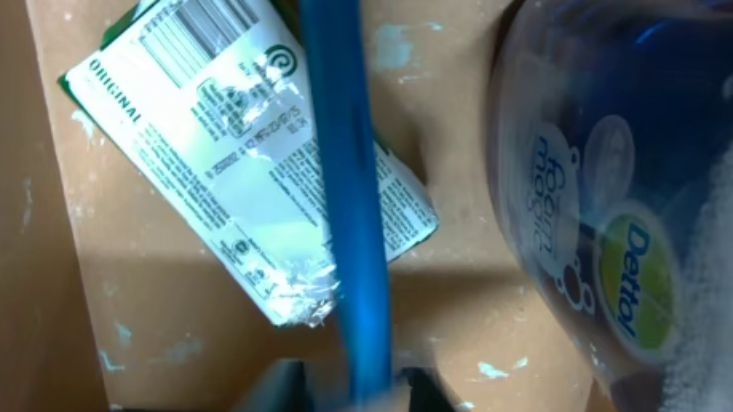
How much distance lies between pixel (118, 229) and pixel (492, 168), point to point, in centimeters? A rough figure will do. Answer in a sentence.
My estimate is 12 centimetres.

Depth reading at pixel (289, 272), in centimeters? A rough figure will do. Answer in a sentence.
The depth is 14 centimetres.

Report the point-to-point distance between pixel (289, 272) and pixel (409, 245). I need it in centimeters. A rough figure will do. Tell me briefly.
Looks like 3 centimetres.

